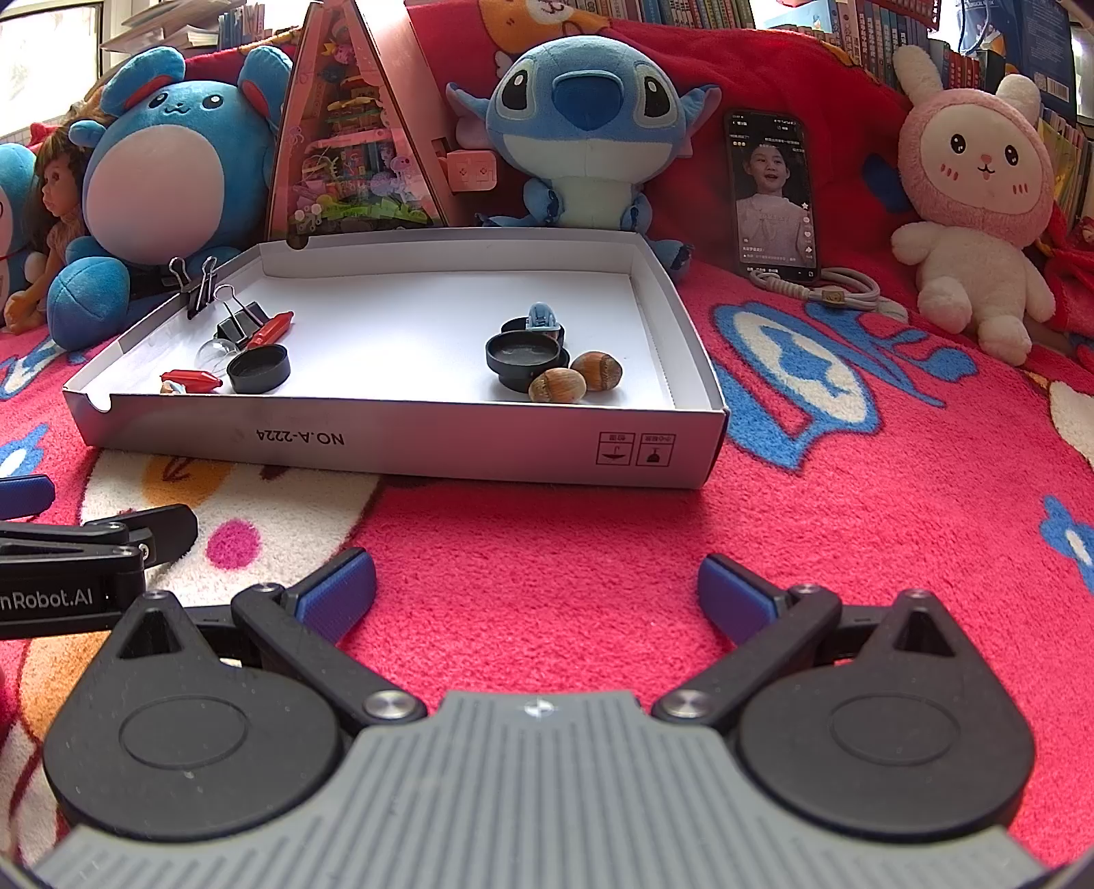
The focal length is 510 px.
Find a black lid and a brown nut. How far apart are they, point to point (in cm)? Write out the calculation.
Black lid: at (260, 368), depth: about 23.6 cm
Brown nut: at (560, 383), depth: about 21.2 cm
Gap across the image: about 15.5 cm
Depth gap = 23.6 - 21.2 = 2.4 cm
Total distance = sqrt(gap across the image^2 + depth gap^2) = sqrt(15.5^2 + 2.4^2) = 15.7 cm
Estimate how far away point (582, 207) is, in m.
0.344
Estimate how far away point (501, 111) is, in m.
0.317
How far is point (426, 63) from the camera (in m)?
0.356
